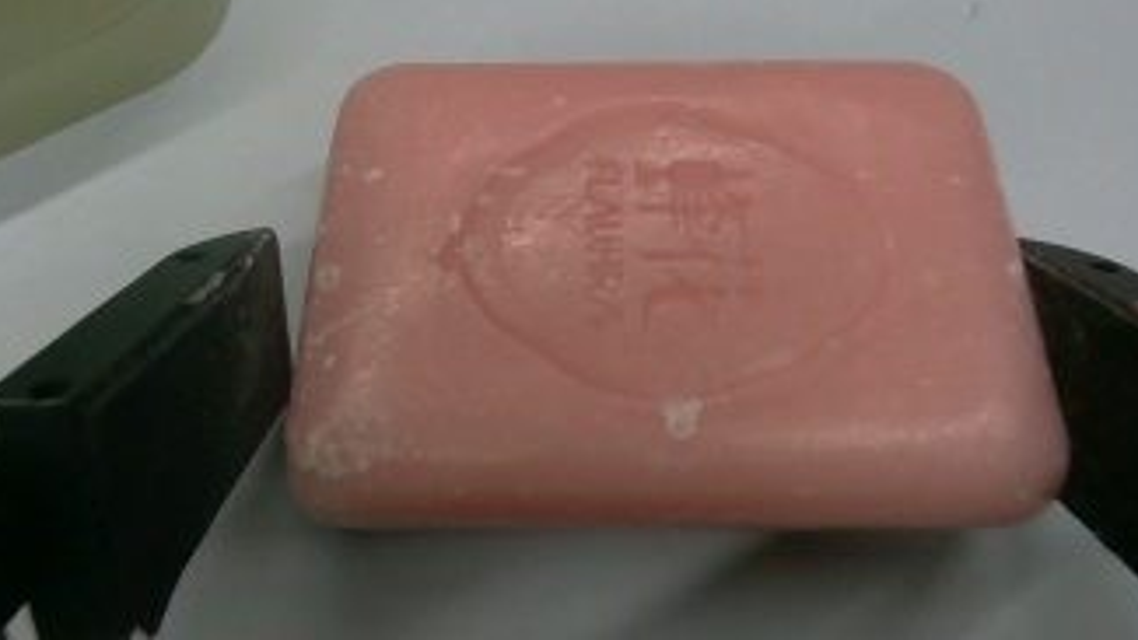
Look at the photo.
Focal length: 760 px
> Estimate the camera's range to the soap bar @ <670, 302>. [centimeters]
Maybe 7.0cm.
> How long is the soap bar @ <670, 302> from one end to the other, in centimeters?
Roughly 6.8cm at its longest.
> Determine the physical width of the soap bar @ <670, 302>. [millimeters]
About 45mm, judging by the image.
